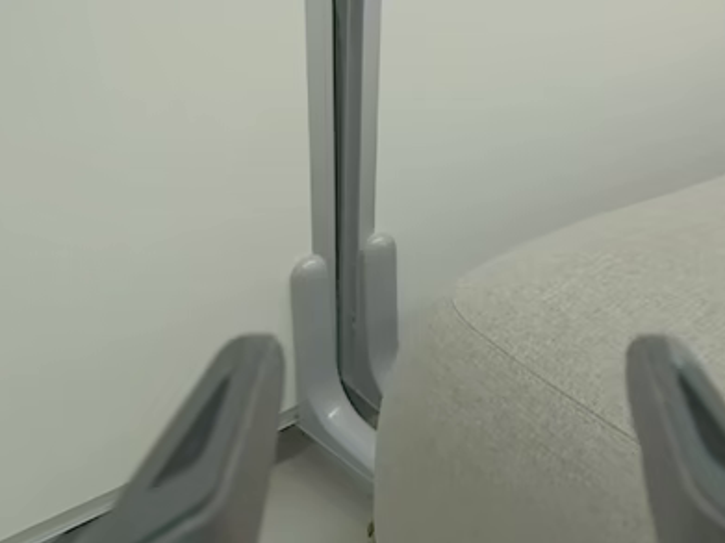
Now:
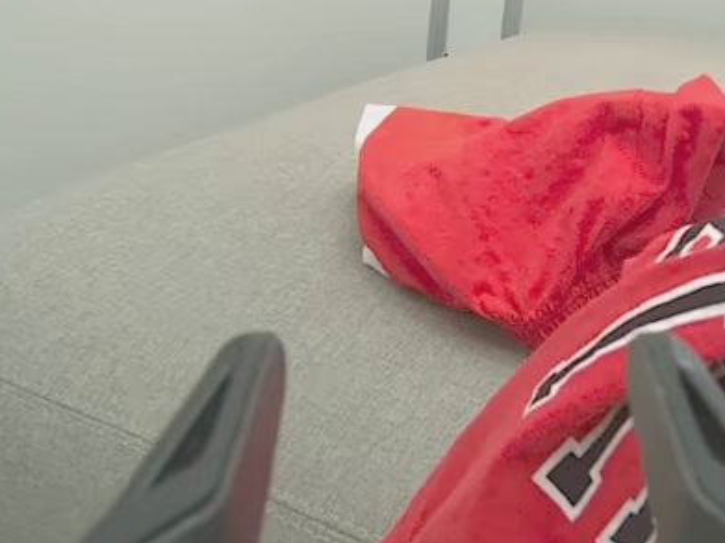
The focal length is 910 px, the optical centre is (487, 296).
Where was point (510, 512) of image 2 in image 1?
moved
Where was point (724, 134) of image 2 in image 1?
out of view
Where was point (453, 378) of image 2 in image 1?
out of view
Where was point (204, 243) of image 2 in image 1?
out of view
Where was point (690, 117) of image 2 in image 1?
out of view
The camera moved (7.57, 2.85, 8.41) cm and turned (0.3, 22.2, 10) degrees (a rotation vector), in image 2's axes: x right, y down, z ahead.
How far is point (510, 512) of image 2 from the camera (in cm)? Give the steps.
Same point in image 1: it moved, so can't triangulate
Estimated depth ≈ 17.3 cm
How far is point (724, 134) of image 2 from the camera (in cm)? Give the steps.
Same point in image 1: out of view, so can't triangulate
Estimated depth ≈ 38.1 cm
